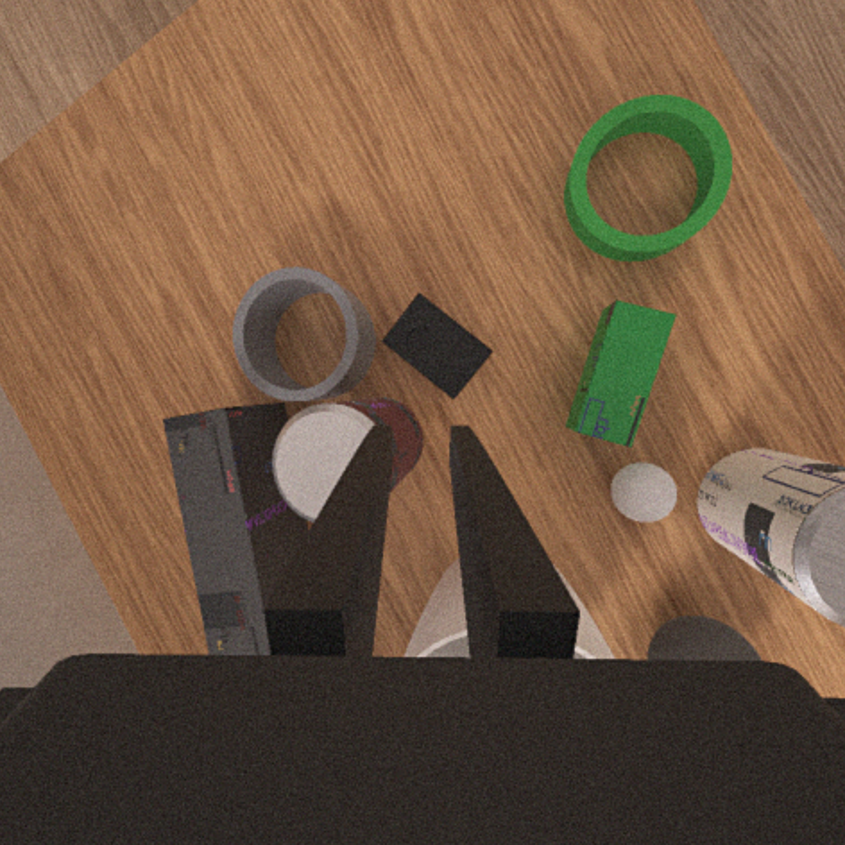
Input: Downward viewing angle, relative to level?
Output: 80°
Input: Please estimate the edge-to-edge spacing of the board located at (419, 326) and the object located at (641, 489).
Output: 0.120 m
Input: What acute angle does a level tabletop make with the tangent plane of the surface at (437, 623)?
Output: 88°
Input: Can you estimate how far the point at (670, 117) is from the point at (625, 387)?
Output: 0.174 m
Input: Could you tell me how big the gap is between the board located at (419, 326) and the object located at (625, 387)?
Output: 0.065 m
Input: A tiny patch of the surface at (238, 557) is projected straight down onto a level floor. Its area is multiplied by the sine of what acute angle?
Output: 90°
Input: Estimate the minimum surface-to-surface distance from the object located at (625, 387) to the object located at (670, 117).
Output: 0.035 m
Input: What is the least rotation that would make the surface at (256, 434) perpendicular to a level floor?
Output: 0°
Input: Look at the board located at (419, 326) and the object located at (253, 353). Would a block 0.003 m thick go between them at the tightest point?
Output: Yes
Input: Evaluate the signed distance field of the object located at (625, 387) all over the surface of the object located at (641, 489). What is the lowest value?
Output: 0.015 m
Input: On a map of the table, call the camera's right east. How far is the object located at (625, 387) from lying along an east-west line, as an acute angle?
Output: 74°
